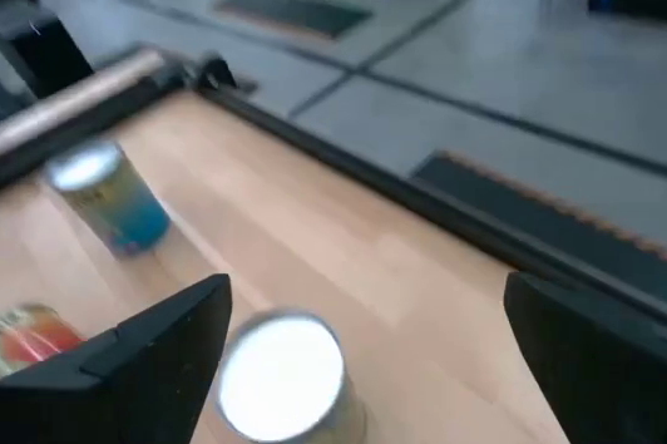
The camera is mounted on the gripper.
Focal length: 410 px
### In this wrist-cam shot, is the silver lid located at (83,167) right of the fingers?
no

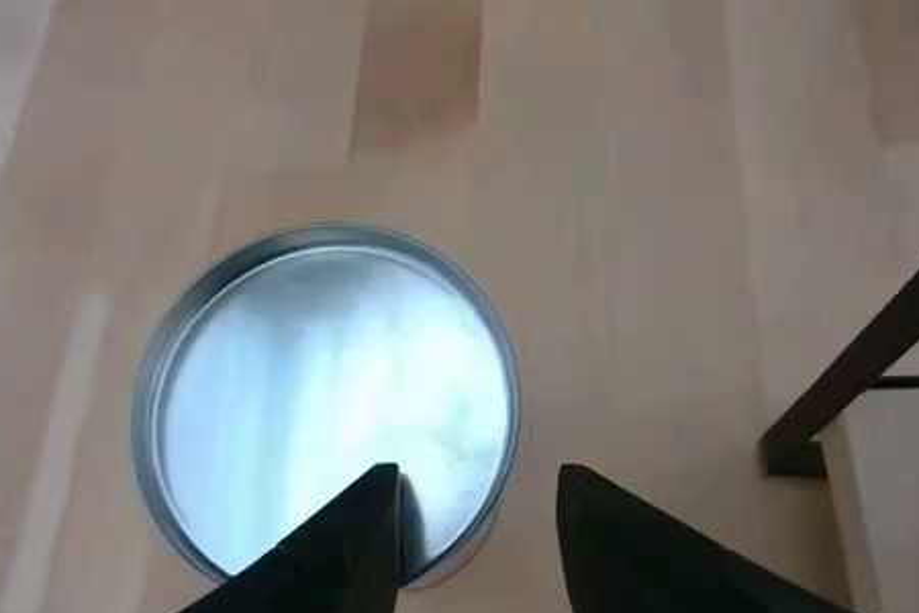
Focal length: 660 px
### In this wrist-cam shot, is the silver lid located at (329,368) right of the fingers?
no

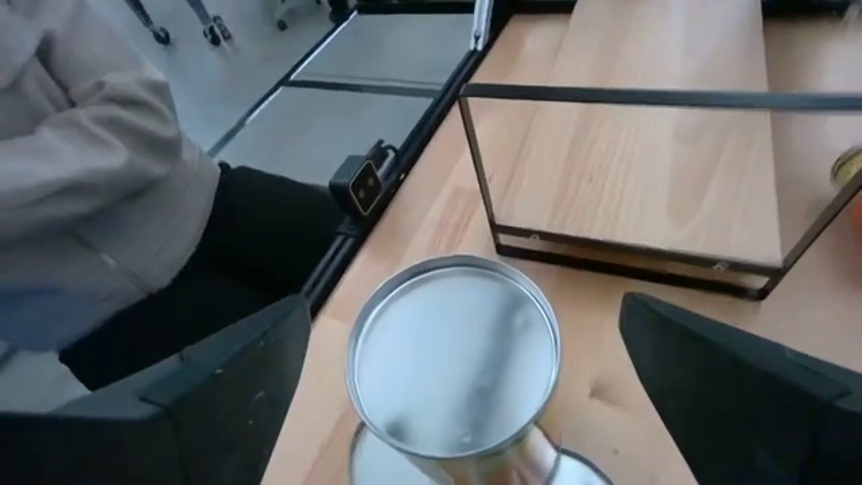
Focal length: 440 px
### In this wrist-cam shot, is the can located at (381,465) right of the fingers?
no

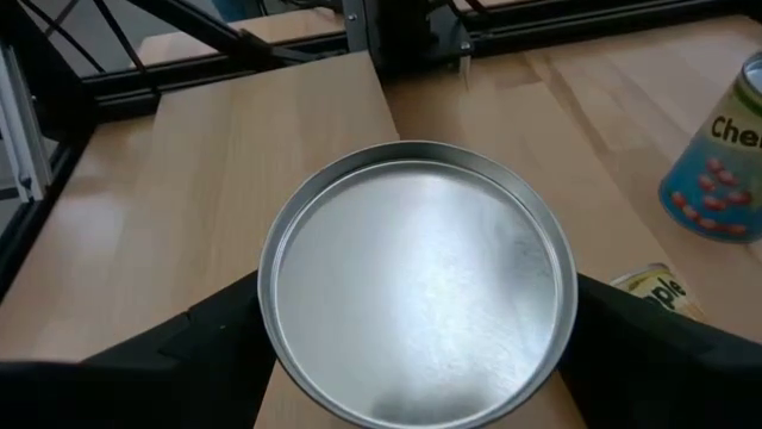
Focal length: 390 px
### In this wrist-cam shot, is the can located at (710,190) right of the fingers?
yes

